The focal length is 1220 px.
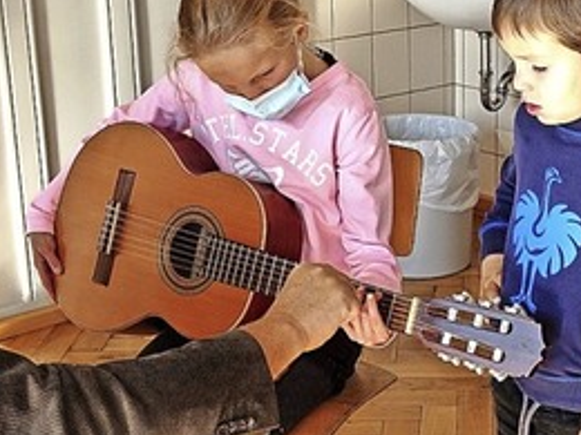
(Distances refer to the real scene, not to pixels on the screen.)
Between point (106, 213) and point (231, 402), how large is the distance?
1.04 metres

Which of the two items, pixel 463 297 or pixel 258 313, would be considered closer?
pixel 463 297

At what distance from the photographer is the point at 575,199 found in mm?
1519

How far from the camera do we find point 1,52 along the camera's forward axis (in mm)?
3141

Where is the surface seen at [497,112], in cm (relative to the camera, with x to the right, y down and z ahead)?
(68, -35, 406)

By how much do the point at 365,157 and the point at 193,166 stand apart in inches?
11.7

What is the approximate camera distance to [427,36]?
13.3 feet

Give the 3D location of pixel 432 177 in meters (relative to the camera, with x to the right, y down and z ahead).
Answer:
(0.41, -0.12, 3.59)

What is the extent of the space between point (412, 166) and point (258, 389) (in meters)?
0.90

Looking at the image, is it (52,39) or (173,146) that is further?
(52,39)

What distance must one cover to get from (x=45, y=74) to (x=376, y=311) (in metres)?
1.88

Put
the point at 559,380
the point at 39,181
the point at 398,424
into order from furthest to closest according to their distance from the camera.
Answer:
the point at 39,181
the point at 398,424
the point at 559,380

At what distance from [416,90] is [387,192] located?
2.22 m

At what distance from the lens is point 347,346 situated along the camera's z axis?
6.20 feet

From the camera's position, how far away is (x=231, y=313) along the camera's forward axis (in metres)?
1.90

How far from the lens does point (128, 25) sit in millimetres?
3329

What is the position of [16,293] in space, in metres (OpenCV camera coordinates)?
(-0.76, 0.21, 3.35)

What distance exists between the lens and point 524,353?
4.90 ft

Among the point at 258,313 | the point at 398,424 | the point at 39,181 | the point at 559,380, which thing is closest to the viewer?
the point at 559,380

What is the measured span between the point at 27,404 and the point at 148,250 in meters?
1.07

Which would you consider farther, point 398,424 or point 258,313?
point 398,424

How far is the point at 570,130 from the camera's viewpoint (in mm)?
1523

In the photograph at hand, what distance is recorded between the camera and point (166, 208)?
200cm
